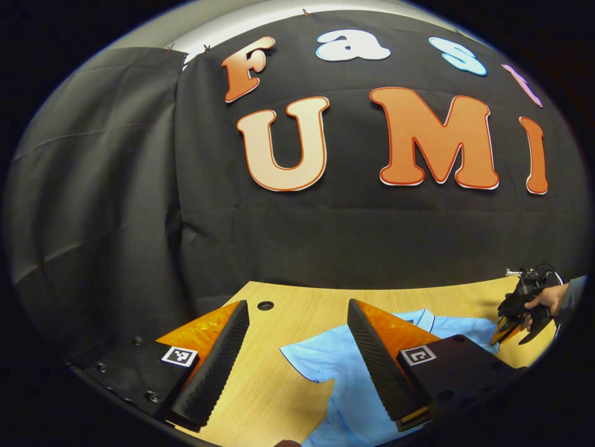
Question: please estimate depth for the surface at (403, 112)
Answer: Somewhere near 39.0 centimetres.

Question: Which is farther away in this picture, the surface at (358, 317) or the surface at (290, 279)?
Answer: The surface at (290, 279), by depth.

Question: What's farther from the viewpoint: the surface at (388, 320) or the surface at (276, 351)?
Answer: I'd go with the surface at (276, 351).

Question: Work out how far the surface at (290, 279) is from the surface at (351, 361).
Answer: 40.4 centimetres or so.

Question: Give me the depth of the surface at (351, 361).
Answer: Roughly 31.2 centimetres from the viewpoint.

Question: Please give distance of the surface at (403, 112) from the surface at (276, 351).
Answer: Best guess: 75.2 centimetres.

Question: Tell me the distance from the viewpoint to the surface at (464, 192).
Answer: That's 39.9 centimetres.

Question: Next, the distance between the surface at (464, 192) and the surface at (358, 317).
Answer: They're about 53.5 centimetres apart.

